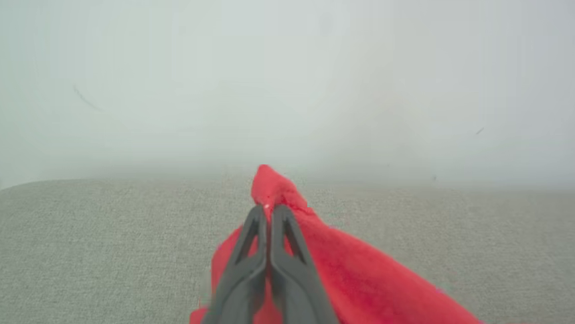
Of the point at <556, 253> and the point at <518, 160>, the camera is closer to the point at <556, 253>.
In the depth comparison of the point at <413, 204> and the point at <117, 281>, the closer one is the point at <117, 281>.
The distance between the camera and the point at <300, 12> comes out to 380 mm.
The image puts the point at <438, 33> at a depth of 408 mm.
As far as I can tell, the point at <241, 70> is 414 mm from the camera.
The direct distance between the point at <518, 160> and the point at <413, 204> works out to 303 mm.
